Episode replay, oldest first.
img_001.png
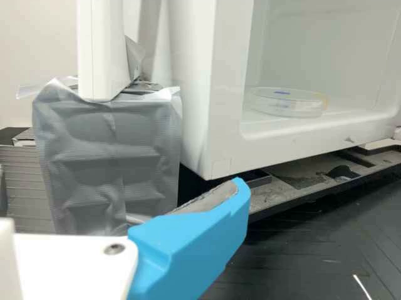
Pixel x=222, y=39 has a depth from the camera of 6.8 inches.
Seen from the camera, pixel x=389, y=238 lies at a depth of 9.2 inches.
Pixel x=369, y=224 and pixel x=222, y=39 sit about 8.3 inches from each other.
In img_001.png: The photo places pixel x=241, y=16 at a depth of 6.8 inches.
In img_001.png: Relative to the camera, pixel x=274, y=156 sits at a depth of 9.4 inches.
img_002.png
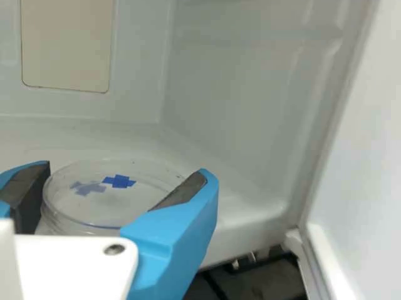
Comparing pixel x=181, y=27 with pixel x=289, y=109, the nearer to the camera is pixel x=289, y=109.
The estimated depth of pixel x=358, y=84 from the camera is 6.9 inches.
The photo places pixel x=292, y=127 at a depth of 8.9 inches.
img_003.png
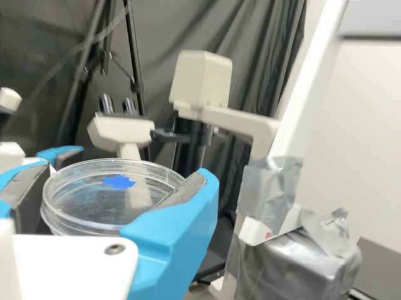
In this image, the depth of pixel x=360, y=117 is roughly 38.1 inches.
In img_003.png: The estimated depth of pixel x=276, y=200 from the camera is 10.6 inches.
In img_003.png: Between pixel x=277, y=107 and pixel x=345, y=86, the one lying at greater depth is pixel x=277, y=107.
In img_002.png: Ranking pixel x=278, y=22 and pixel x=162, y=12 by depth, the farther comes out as pixel x=162, y=12.
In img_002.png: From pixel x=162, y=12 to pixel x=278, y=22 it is 8.3 inches.
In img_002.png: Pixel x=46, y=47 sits 13.9 inches from the camera.
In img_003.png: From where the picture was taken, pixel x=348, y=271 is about 10.5 inches away.
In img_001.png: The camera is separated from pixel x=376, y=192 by 12.0 inches.
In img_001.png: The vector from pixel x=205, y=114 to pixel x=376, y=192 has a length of 9.3 inches.
